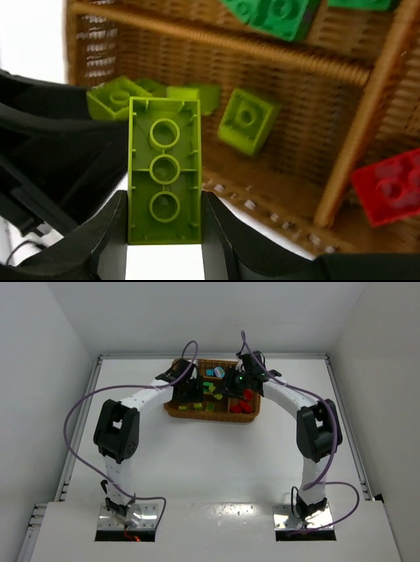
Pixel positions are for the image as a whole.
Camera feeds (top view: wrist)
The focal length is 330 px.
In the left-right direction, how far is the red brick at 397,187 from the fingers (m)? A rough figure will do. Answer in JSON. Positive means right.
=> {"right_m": 0.13}
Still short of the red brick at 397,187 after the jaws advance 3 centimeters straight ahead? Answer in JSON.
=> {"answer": false}
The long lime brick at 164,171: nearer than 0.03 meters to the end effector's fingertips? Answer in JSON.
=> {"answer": true}
